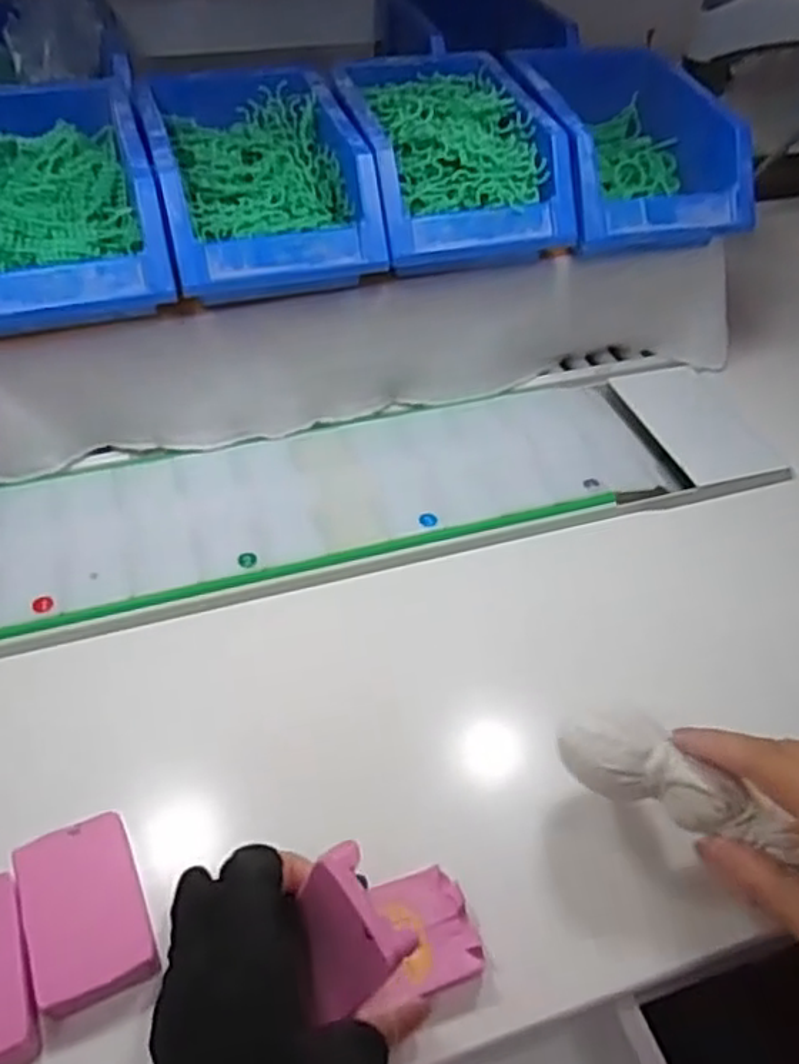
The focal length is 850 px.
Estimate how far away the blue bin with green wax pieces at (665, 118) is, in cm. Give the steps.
Edges: (505, 56), (752, 225)
Physical span ≈ 21.0 cm
Span in the image = √((752 - 505)² + (225 - 56)²) = 299 px
Depth = focal length × physical span / span in the image = 850 × 21.0 / 299 = 59.7 cm
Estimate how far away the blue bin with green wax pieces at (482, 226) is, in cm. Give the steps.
Edges: (333, 71), (573, 246)
Physical span ≈ 19.9 cm
Span in the image = √((573 - 333)² + (246 - 71)²) = 297 px
Depth = focal length × physical span / span in the image = 850 × 19.9 / 297 = 57.0 cm
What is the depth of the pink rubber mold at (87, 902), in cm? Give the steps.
Edges: (59, 829), (102, 999)
Physical span ≈ 7.4 cm
Span in the image = √((102 - 59)² + (999 - 829)²) = 175 px
Depth = focal length × physical span / span in the image = 850 × 7.4 / 175 = 35.9 cm
